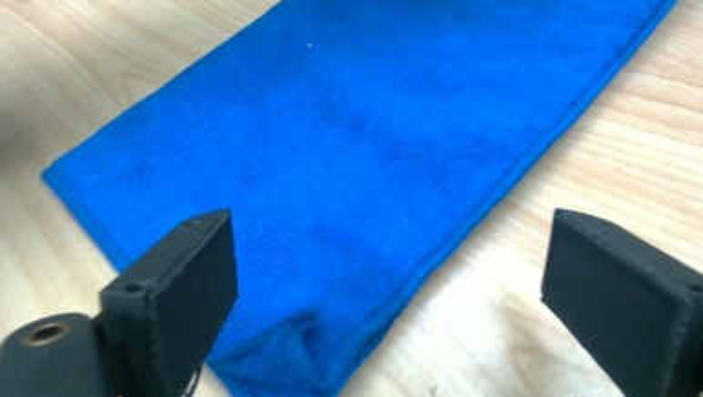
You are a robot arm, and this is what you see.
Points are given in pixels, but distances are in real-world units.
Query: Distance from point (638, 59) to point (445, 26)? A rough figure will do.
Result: roughly 83mm
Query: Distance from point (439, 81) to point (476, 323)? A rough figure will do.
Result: roughly 102mm
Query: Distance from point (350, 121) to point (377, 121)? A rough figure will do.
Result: roughly 12mm
